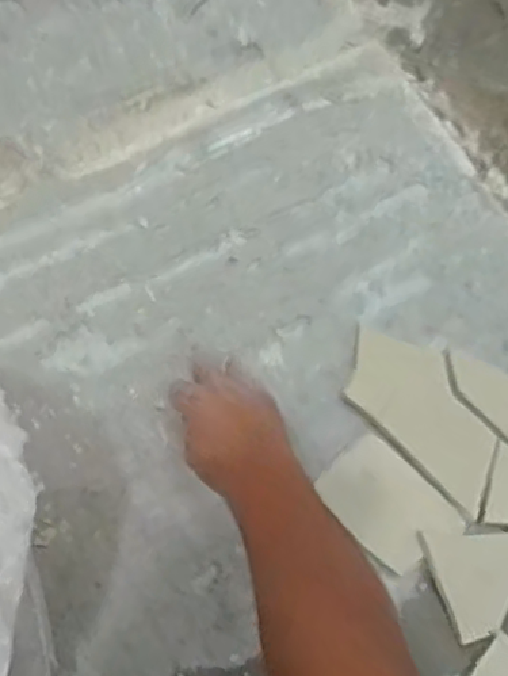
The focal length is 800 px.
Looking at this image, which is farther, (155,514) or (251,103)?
(251,103)

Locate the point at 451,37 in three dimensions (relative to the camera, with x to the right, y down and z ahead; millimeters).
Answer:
(211, -331, 949)

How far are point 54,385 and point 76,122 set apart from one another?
0.290m

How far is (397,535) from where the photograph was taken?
706mm

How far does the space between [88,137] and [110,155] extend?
0.099 feet

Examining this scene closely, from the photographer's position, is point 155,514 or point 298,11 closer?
point 155,514

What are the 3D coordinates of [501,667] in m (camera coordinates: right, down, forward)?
(0.199, 0.272, 0.681)

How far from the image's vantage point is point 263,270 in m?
0.792

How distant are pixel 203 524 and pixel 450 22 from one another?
63.0 centimetres

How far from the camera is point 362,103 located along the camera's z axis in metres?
0.896

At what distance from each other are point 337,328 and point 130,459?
0.758ft

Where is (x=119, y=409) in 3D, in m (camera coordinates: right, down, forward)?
(-0.125, 0.067, 0.720)

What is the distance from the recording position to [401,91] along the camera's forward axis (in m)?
0.909

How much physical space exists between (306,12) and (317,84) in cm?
9.6

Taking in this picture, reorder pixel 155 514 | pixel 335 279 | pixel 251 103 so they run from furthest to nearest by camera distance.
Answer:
1. pixel 251 103
2. pixel 335 279
3. pixel 155 514

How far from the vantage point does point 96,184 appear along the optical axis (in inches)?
31.89

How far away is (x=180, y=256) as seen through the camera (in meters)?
0.789

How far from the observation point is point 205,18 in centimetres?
90.9

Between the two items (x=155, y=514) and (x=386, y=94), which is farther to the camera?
(x=386, y=94)

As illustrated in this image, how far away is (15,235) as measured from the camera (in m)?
0.781

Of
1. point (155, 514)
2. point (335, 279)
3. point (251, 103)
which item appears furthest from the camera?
point (251, 103)

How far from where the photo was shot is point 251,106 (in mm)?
879

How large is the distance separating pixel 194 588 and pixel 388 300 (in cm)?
33.1
